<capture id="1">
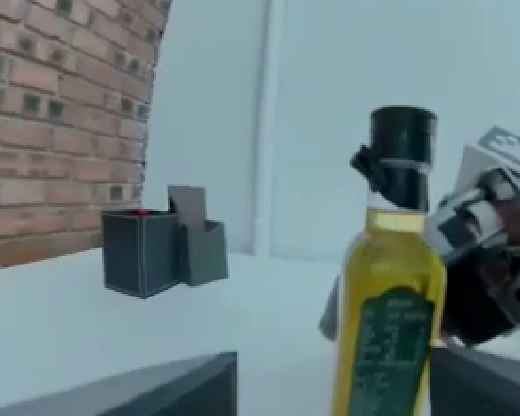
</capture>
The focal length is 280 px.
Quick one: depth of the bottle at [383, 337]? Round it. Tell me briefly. Somewhere near 11 cm.
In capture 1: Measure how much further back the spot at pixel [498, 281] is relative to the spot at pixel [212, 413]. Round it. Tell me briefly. 8 cm more distance.
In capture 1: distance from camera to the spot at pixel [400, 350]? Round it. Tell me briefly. Close to 11 cm.
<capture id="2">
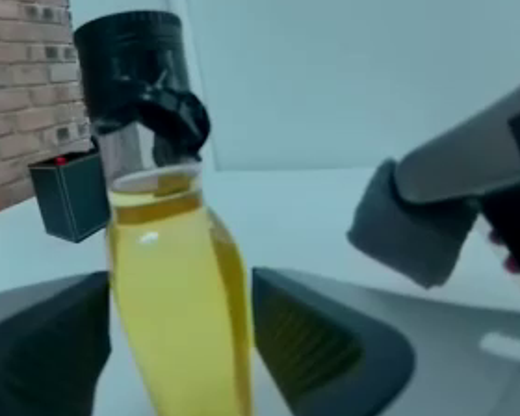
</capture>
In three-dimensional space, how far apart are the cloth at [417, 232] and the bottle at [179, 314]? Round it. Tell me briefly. About 11 cm.
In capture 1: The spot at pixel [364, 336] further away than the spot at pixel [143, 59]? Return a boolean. false
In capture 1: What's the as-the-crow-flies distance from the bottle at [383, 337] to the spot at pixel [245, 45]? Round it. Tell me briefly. That's roughly 77 cm.
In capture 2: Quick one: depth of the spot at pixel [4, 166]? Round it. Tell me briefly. That's 46 cm.
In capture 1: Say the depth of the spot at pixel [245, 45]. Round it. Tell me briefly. The camera is 70 cm from the spot at pixel [245, 45].
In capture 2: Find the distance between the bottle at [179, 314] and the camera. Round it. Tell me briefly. 8 cm from the camera.
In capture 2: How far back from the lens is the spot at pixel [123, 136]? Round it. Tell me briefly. Roughly 6 cm from the viewpoint.
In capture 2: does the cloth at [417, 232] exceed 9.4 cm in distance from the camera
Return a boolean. true
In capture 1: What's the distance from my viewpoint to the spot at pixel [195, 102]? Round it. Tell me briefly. About 76 cm from the camera.
